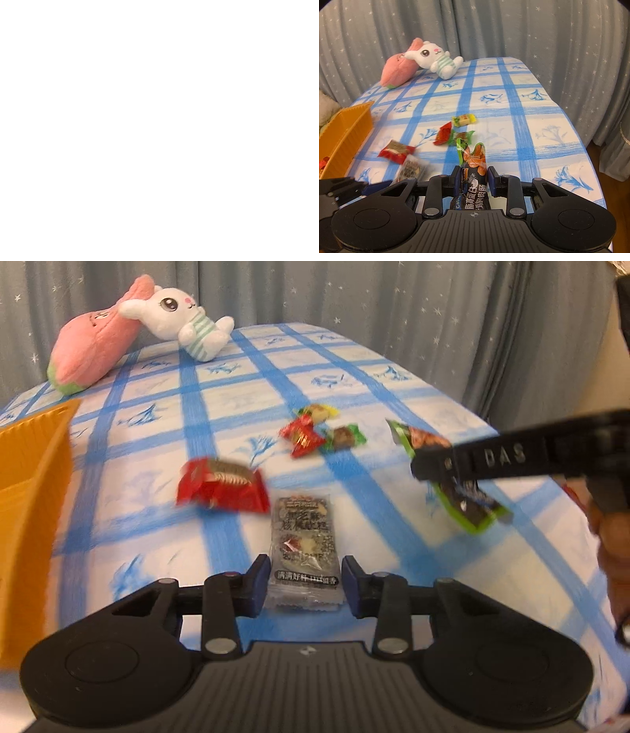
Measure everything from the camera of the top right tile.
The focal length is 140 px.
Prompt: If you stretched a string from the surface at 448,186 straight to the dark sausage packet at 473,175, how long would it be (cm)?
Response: 4.1 centimeters.

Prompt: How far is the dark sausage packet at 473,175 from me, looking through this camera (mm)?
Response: 127 millimeters.

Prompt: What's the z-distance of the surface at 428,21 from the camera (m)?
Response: 0.486 meters.

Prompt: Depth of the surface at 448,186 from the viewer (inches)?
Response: 3.5 inches.

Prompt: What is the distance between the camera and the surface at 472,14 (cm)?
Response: 47.1 centimeters.

